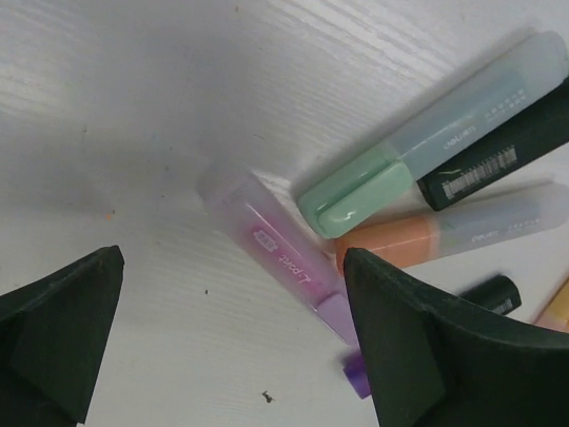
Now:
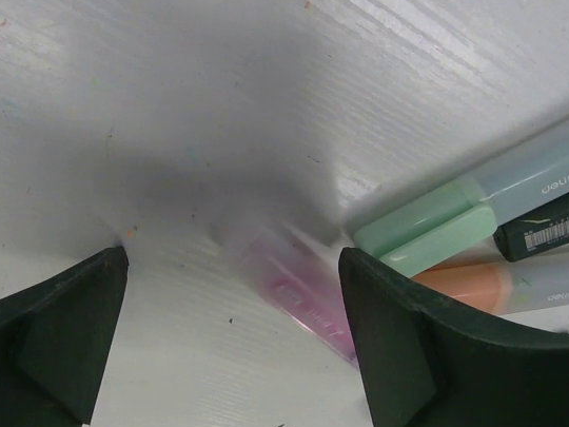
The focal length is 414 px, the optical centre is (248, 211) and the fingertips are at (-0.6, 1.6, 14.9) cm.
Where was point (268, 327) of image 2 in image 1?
[240, 294]
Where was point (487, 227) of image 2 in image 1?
[405, 181]
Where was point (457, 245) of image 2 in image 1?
[385, 197]
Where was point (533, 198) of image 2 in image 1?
[438, 154]
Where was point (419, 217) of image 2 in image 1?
[350, 177]
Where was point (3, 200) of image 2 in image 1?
out of view
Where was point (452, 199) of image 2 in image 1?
[374, 160]
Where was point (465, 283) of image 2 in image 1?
[401, 233]
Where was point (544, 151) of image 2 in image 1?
[443, 113]
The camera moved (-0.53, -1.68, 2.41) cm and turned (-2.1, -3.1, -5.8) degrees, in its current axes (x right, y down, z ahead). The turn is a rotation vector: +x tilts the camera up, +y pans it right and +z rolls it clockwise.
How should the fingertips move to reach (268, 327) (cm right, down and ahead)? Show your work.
Same point in image 1: (240, 294)
Lens distortion: small
With the camera's turn undone = (240, 294) rotated by (2.1, 3.1, 5.8) degrees = (255, 278)
Parallax in y = 278 − 327 = -49 px
Pixels from centre = 278 − 211 = 67 px
Depth = (focal length × move down − pixels from centre × move ahead) ÷ parallax = (414 × (-1.68) − 67 × 2.41) ÷ (-49) = (-695.52 − 161.47) ÷ (-49) = -856.99 ÷ (-49) = 17.5 cm
Right of the camera = (x − centre x) × depth ÷ focal length = (268 − 248) × 17.5 ÷ 414 = 0.8 cm
Down from the camera = (y − centre y) × depth ÷ focal length = (327 − 211) × 17.5 ÷ 414 = 4.9 cm
Offset = (right, down, depth) − fingertips = (0.8, 4.9, 17.5) − (-0.6, 1.6, 14.9) = (1.4, 3.3, 2.6) cm
Between the fingers? no
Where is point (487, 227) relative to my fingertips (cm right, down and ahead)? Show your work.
Same point in image 1: (405, 181)
Lens distortion: small
With the camera's turn undone = (405, 181) rotated by (2.1, 3.1, 5.8) degrees = (435, 182)
Parallax in x = 435 − 487 = -52 px
Pixels from centre = 435 − 248 = 187 px
Depth = (focal length × move right − pixels from centre × move ahead) ÷ parallax = (414 × (-0.53) − 187 × 2.41) ÷ (-52) = (-219.42 − 450.67) ÷ (-52) = -670.09 ÷ (-52) = 12.9 cm
Right of the camera = (x − centre x) × depth ÷ focal length = (487 − 248) × 12.9 ÷ 414 = 7.4 cm
Down from the camera = (y − centre y) × depth ÷ focal length = (227 − 211) × 12.9 ÷ 414 = 0.5 cm
Offset = (right, down, depth) − fingertips = (7.4, 0.5, 12.9) − (-0.6, 1.6, 14.9) = (8.0, -1.1, -2.0) cm
Between the fingers? no
